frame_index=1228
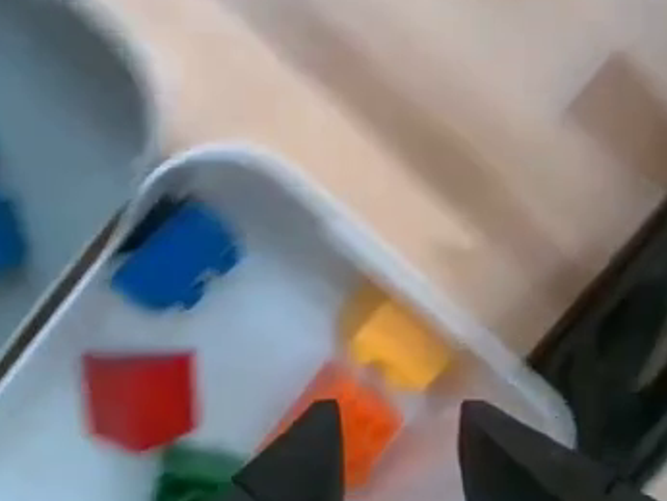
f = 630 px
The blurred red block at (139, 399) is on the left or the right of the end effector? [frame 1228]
Left!
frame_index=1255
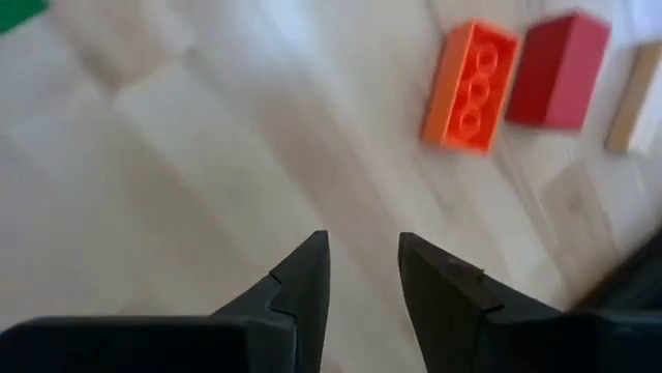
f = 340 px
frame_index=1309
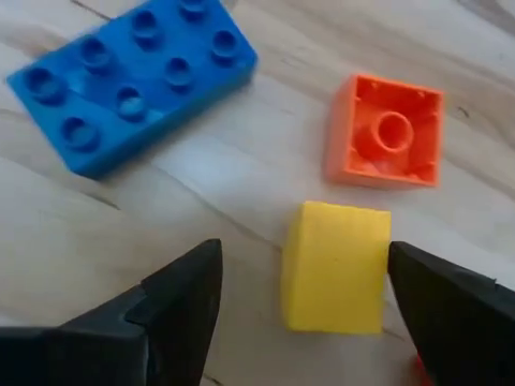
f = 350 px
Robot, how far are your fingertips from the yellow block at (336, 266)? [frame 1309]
0.008 m in a straight line.
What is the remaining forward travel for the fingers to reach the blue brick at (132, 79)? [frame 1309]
About 0.009 m.
